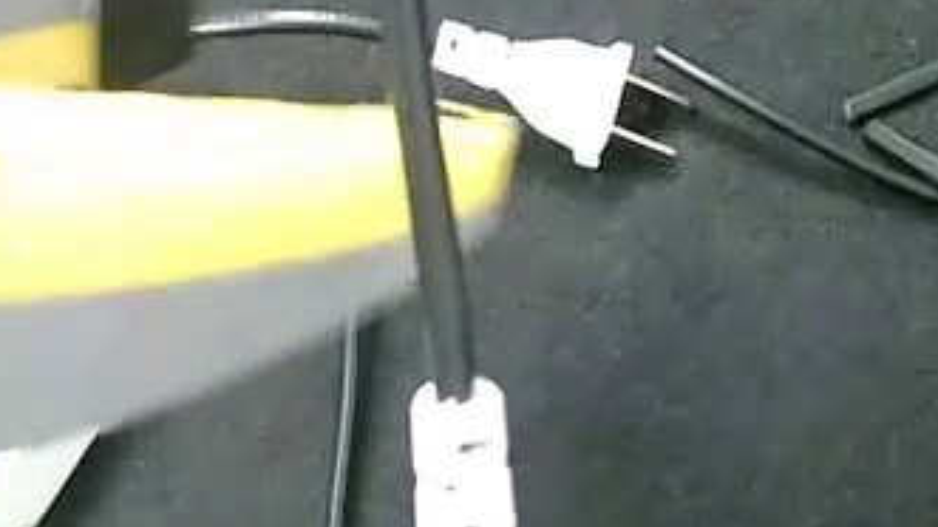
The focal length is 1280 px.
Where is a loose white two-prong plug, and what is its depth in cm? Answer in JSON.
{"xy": [571, 86], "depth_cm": 25.3}
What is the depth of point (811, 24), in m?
0.268
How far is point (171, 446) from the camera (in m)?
0.253
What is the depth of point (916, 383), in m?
0.239
